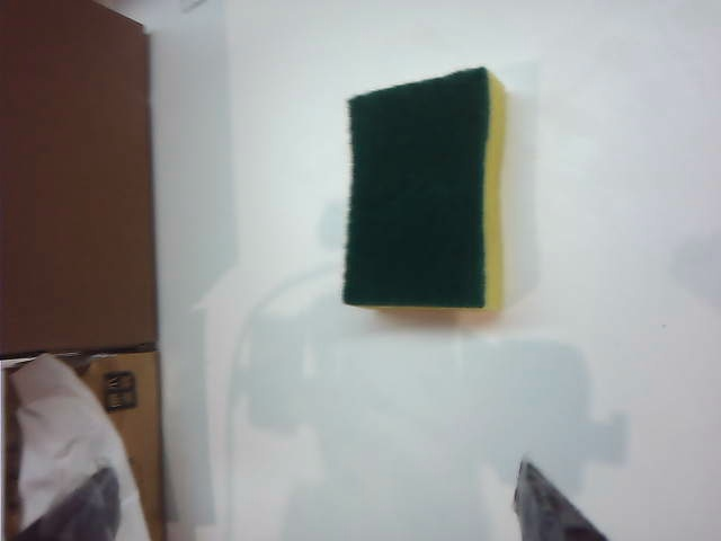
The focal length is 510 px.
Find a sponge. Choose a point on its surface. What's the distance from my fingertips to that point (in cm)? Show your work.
Where the fingertips would meet: at (319, 468), depth: about 9.6 cm
Sponge: at (426, 138), depth: about 23.6 cm
Ahead = object depth - fingertip depth = 23.6 - 9.6 = 14.0 cm
Right of the fingertips: about 3.6 cm
Down from the fingertips: about -9.7 cm
Straight-line distance = sqrt(ahead^2 + right^2 + down^2) = sqrt(14.0^2 + 3.6^2 + (-9.7)^2) = 17.4 cm
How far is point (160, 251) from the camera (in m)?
0.367
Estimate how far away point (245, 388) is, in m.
0.318
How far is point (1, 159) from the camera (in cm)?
28.3
